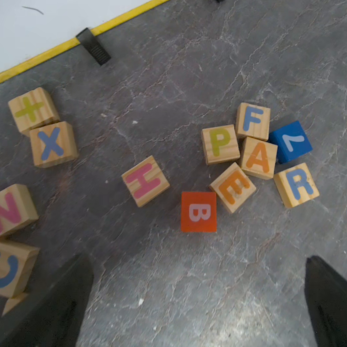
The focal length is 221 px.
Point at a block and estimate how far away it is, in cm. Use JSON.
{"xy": [258, 158], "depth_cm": 19.9}
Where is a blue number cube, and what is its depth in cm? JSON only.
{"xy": [290, 141], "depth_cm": 20.6}
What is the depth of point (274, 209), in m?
0.203
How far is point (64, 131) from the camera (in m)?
0.188
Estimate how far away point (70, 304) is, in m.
0.084
